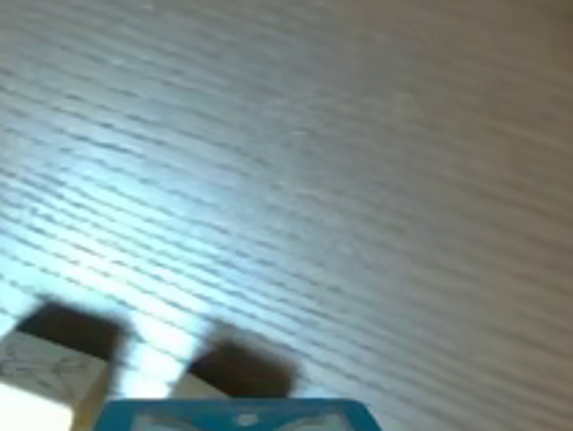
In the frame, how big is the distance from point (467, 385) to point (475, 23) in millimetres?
94

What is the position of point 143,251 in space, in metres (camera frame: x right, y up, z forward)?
(-0.039, -0.010, 0.242)

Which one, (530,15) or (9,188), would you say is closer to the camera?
(530,15)

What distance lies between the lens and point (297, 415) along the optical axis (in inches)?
3.89

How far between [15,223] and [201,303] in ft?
0.19

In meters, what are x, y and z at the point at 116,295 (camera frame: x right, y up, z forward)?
(-0.048, -0.022, 0.246)

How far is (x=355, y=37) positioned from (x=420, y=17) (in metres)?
0.02

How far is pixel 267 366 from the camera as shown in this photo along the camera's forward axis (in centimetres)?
24.5

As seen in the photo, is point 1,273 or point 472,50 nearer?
point 472,50

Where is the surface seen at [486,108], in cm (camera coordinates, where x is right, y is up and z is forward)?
(4.8, 2.6, 22.0)

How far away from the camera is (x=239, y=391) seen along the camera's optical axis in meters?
0.25

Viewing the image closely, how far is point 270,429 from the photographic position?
0.309 feet

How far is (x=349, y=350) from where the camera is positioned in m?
0.24

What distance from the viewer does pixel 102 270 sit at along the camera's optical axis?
24.5 centimetres

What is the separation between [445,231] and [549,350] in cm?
4.1

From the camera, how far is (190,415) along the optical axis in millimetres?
98

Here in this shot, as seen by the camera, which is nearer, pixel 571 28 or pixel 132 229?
pixel 571 28

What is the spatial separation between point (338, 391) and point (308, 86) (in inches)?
3.27

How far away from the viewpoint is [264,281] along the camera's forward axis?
0.24 metres

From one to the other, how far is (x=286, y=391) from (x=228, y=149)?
0.07 metres

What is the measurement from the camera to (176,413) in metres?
0.10
